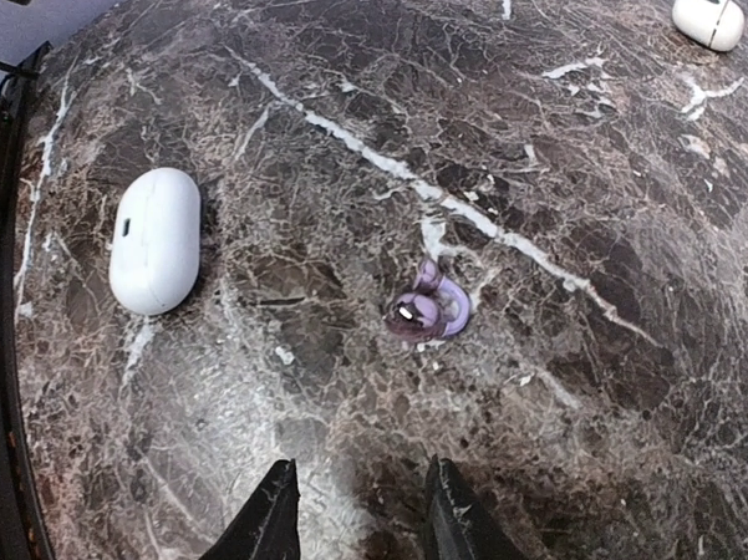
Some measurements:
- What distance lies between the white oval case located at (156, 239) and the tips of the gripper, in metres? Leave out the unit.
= 0.113
